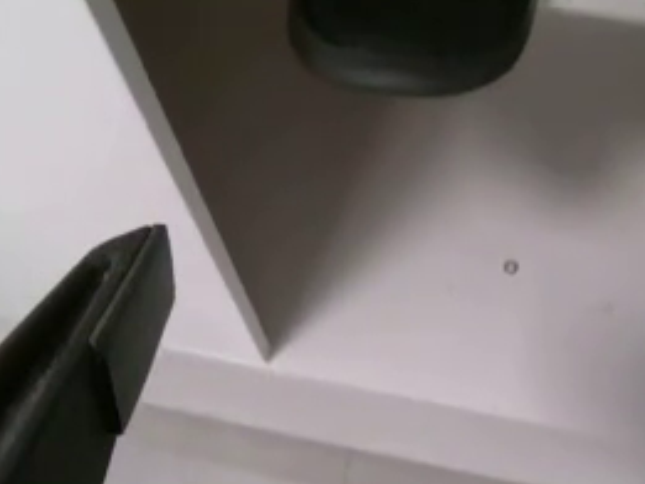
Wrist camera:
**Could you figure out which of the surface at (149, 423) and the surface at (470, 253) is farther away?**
surface at (149, 423)

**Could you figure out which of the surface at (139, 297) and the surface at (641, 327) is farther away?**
surface at (641, 327)

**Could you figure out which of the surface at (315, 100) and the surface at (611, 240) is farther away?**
surface at (315, 100)

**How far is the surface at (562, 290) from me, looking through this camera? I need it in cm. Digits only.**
44.7

